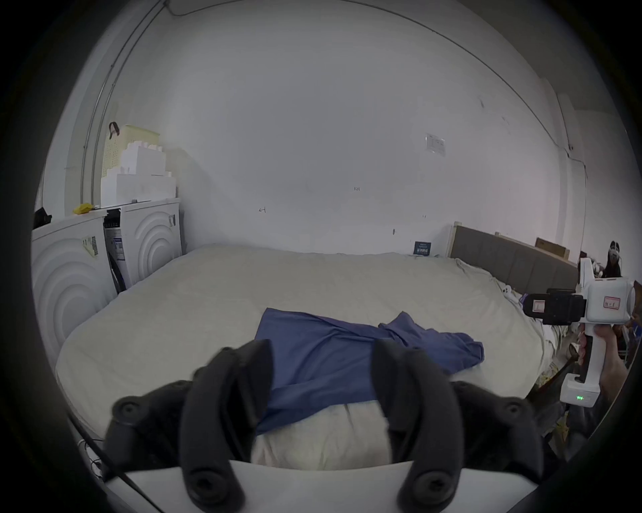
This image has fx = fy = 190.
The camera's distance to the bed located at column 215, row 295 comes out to five hundred ninety-seven millimetres.
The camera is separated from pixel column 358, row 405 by two hundred ninety millimetres.
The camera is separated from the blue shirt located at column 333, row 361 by three hundred ninety-two millimetres.
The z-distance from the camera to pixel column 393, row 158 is one thousand two hundred thirty-six millimetres.
